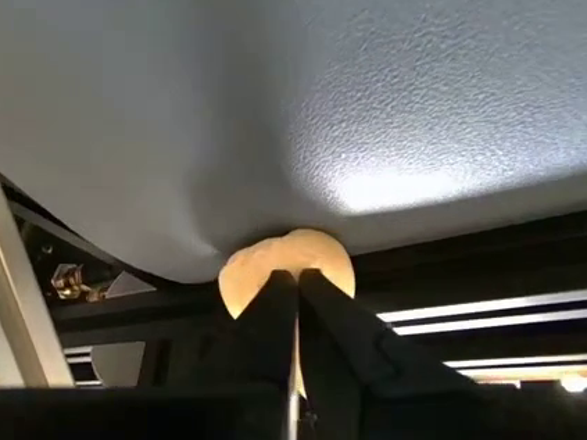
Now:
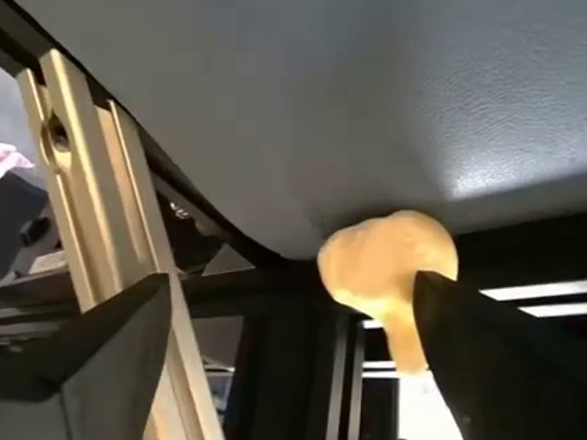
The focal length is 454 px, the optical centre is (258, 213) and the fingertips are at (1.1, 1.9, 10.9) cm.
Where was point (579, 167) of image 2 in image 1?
[472, 187]
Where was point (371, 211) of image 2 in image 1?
[266, 231]
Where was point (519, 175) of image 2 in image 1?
[414, 195]
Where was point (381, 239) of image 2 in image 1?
[277, 257]
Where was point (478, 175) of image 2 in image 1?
[369, 195]
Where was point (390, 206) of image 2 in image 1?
[288, 226]
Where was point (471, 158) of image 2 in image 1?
[361, 179]
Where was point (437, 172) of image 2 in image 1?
[328, 193]
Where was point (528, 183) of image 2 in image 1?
[422, 203]
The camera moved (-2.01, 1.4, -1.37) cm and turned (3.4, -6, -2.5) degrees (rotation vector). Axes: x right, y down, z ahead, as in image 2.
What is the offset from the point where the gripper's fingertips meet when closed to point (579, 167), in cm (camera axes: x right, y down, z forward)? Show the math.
Match in image 1: (472, 187)
Lens distortion: small
Without the rotation = (472, 187) rotated by (-3.4, 6, 2.5) degrees = (533, 224)
Disparity in y = 224 − 167 = 57 px
Pixels from centre = 224 − 213 = 11 px
Depth = (focal length × move down − pixels from centre × move ahead) / disparity = (454 × 1.4 − 11 × (-1.37)) / 57 = (635.6 − (-15.07)) / 57 = 650.67 / 57 = 11.4 cm
Right of the camera = (x − centre x) × depth / focal length = (579 − 258) × 11.4 / 454 = 8.1 cm
Down from the camera = (y − centre y) × depth / focal length = (167 − 213) × 11.4 / 454 = -1.2 cm
From the fingertips = (right, down, depth) − fingertips = (8.1, -1.2, 11.4) − (1.1, 1.9, 10.9) = (7.0, -3.1, 0.5) cm
Would closing now pinch that exact spot? no
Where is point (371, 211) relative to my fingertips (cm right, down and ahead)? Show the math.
Match in image 1: (266, 231)
Lens distortion: small
Without the rotation = (266, 231) rotated by (-3.4, 6, 2.5) degrees = (313, 260)
Disparity in x = 313 − 371 = -58 px
Pixels from centre = 313 − 258 = 55 px
Depth = (focal length × move right − pixels from centre × move ahead) / disparity = (454 × (-2.01) − 55 × (-1.37)) / (-58) = (-912.54 − (-75.35)) / (-58) = -837.19 / (-58) = 14.4 cm
Right of the camera = (x − centre x) × depth / focal length = (371 − 258) × 14.4 / 454 = 3.6 cm
Down from the camera = (y − centre y) × depth / focal length = (211 − 213) × 14.4 / 454 = -0.1 cm
From the fingertips = (right, down, depth) − fingertips = (3.6, -0.1, 14.4) − (1.1, 1.9, 10.9) = (2.5, -2.0, 3.5) cm
Would closing now pinch that exact spot? no
